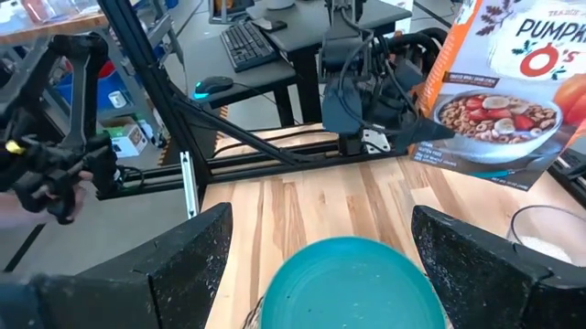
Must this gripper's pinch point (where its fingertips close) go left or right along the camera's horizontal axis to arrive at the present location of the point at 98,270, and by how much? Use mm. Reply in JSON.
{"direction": "left", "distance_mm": 52}

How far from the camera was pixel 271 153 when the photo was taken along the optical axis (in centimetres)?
68.2

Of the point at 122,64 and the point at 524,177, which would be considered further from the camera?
the point at 122,64

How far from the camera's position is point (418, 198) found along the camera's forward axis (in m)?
0.598

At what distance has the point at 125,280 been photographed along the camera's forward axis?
2.16 inches

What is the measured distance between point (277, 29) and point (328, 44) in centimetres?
72.6

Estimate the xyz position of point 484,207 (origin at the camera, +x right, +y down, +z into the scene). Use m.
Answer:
(0.355, 0.078, 0.556)

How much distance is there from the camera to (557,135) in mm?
438

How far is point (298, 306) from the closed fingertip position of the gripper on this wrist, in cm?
40.3

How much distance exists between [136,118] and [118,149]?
12.51 inches

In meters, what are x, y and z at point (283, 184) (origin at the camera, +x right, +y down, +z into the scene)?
(-0.033, 0.041, 0.696)

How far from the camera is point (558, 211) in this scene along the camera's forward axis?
14.14 inches

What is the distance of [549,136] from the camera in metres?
0.440

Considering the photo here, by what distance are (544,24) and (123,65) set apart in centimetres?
237.4

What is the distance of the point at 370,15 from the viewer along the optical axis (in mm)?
1048

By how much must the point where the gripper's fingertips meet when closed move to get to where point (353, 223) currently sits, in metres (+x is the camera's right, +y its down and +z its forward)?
(0.100, 0.092, 0.470)

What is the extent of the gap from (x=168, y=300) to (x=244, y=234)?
0.553 m

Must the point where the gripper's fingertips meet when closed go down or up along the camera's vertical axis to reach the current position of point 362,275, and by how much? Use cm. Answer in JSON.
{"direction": "down", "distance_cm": 15.9}

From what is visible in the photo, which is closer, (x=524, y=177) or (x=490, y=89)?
(x=490, y=89)

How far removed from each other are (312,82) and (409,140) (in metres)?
0.650

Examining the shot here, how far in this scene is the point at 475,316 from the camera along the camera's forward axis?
0.251ft

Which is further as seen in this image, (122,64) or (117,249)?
(122,64)

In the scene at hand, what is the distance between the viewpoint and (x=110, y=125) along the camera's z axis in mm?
2524

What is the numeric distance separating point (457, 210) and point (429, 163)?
14.0cm

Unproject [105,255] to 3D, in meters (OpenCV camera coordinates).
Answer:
(-1.134, 0.524, 1.729)

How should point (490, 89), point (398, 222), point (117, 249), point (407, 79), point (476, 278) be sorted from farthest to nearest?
point (117, 249) > point (398, 222) > point (407, 79) > point (490, 89) > point (476, 278)

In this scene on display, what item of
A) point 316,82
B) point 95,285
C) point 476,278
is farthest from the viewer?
point 316,82
